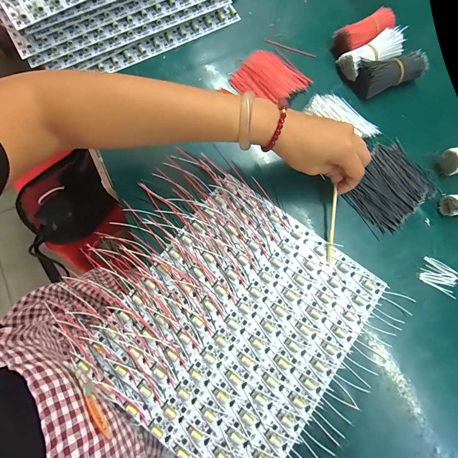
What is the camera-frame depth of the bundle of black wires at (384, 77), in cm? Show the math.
Opposite edges: (349, 86), (425, 54)
Physical size parallel to the image plane ≈ 11.8 cm
Size in pixels = √((425 − 349)² + (86 − 54)²) = 82 px
Focal length ≈ 290 px
Depth = focal length × physical size ÷ size in pixels = 290 × 11.8 ÷ 82 = 41.7 cm
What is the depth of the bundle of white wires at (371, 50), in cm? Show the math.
Opposite edges: (339, 67), (407, 27)
Physical size parallel to the image plane ≈ 11.6 cm
Size in pixels = √((407 − 339)² + (67 − 27)²) = 79 px
Depth = focal length × physical size ÷ size in pixels = 290 × 11.6 ÷ 79 = 42.6 cm
